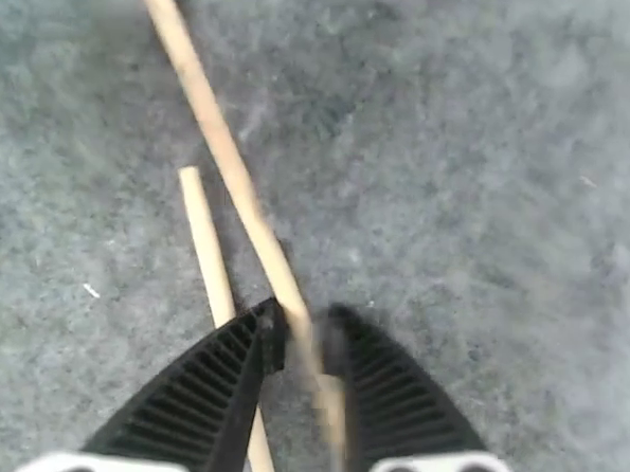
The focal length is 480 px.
Which object lies further away from the lens, the wooden chopstick at column 228, row 156 or the point at column 360, row 471? Tell me briefly.
The wooden chopstick at column 228, row 156 sits farther back.

How far from the camera would you say the point at column 486, row 393 is? Tell me briefly.
The depth is 12.3 cm.

Is the point at column 501, row 23 more distant from the camera than 20 cm?
No.

